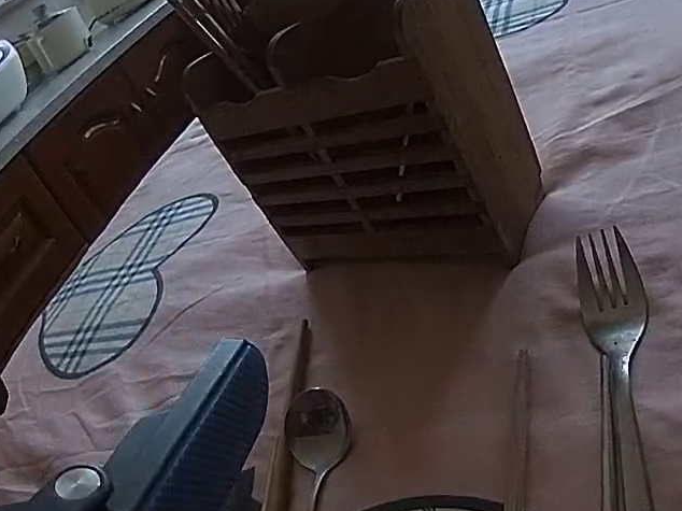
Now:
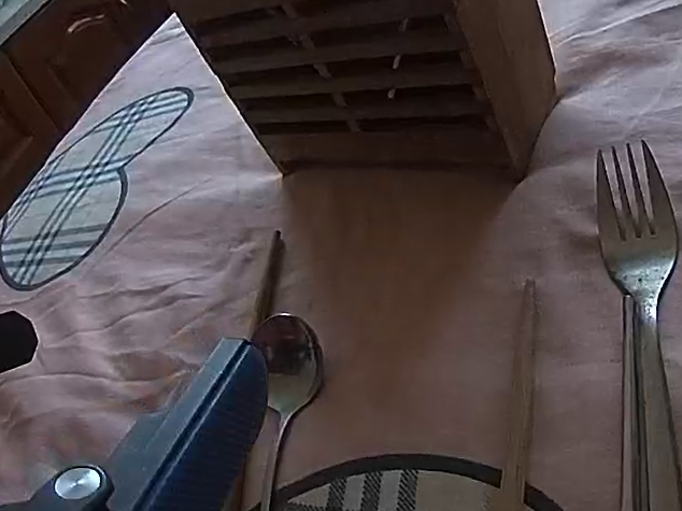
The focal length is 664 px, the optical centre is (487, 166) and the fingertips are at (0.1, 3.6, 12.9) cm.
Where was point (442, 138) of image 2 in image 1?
[444, 234]
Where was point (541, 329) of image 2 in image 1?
[534, 388]
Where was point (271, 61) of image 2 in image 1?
[293, 173]
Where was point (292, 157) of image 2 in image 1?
[313, 256]
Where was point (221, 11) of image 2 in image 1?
[246, 130]
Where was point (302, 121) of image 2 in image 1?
[322, 223]
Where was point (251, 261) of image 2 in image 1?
[282, 347]
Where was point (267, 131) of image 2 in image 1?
[291, 233]
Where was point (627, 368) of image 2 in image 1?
[606, 415]
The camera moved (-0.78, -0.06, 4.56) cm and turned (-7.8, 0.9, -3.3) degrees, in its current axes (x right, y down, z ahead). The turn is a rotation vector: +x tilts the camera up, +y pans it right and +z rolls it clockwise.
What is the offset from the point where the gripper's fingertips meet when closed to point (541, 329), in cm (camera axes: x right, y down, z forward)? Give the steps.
In image 1: (534, 388)
Lens distortion: too large to triangulate
Estimated depth ~ 21.8 cm
Right of the camera ~ 1.8 cm
Down from the camera ~ 5.5 cm
From the fingertips = (right, down, depth) - fingertips = (1.8, 5.5, 21.8) - (0.1, 3.6, 12.9) = (1.7, 1.9, 8.9) cm
Is that point where the fingertips would close? no
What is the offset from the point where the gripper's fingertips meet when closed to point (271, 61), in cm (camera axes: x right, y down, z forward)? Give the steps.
In image 1: (293, 173)
Lens distortion: too large to triangulate
Estimated depth ~ 28.4 cm
Right of the camera ~ -9.7 cm
Down from the camera ~ -4.7 cm
From the fingertips = (right, down, depth) - fingertips = (-9.7, -4.7, 28.4) - (0.1, 3.6, 12.9) = (-9.8, -8.3, 15.5) cm
Is that point where the fingertips would close? no
